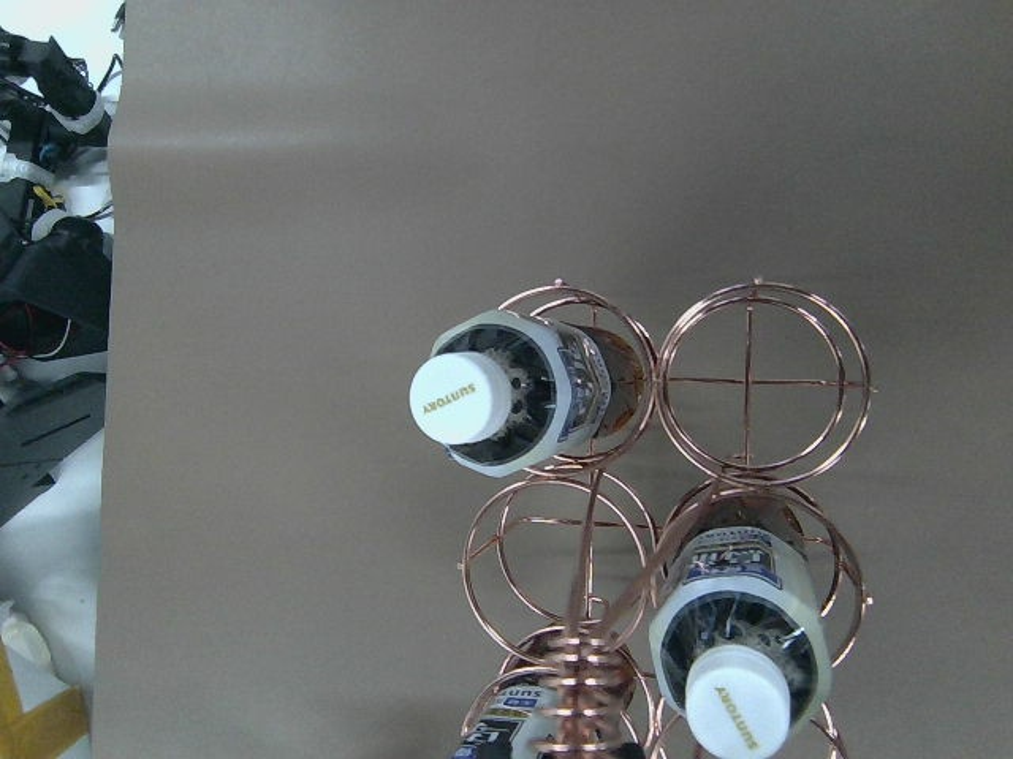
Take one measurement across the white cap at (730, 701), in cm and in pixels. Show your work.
Real size: about 3.4 cm
Opposite edges: (686, 701), (789, 701)
Size in pixels = 789 - 686 = 103 px
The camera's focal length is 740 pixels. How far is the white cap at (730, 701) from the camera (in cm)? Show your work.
Depth = focal length * real size / size in pixels = 740 * 3.4 / 103 = 24.4 cm
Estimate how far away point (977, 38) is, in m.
0.48
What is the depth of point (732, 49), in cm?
49.7
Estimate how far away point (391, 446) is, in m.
0.52
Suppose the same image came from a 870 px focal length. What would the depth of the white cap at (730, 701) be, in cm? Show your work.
Depth = focal length * real size / size in pixels = 870 * 3.4 / 103 = 28.7 cm
